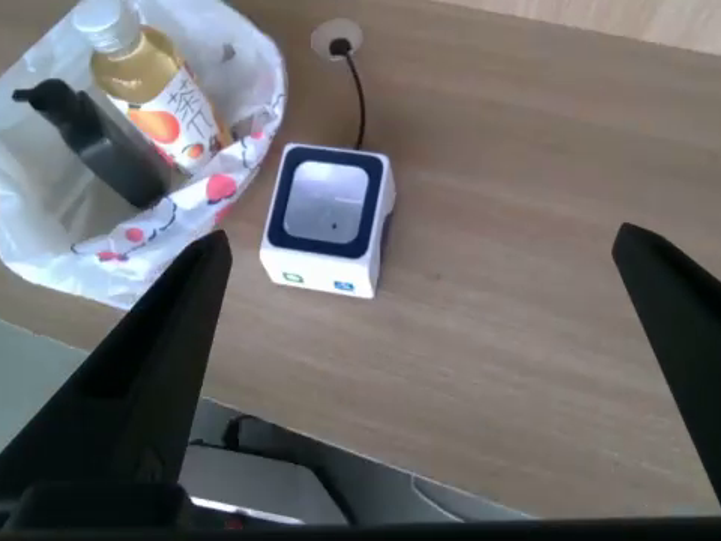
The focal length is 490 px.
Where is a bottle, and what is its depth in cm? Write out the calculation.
Pixel: (140, 72)
Edge pixels: (116, 106), (178, 53)
Apparent size = √((178 - 116)² + (106 - 53)²) = 82 px
True size ≈ 6.4 cm
Depth = focal length × true size / apparent size = 490 × 6.4 / 82 = 38.2 cm
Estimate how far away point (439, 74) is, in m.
0.535
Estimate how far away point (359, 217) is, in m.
0.408
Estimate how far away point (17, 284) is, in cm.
47.1
